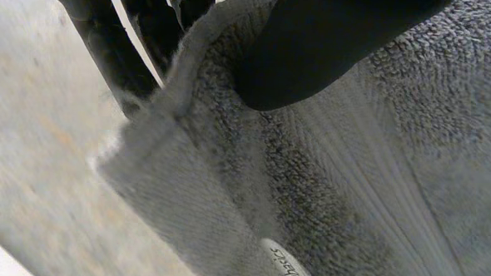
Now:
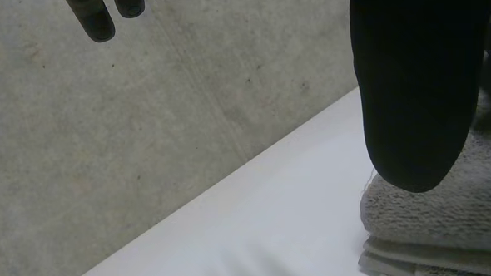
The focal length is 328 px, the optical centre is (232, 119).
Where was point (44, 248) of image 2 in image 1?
out of view
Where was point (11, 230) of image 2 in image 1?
out of view
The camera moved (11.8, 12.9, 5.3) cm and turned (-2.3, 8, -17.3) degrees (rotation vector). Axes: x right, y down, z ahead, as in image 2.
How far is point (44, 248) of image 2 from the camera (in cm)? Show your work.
Match in image 1: out of view, so can't triangulate
Depth ≈ 60.1 cm
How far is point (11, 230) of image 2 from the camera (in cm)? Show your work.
Match in image 1: out of view, so can't triangulate
Depth ≈ 58.6 cm
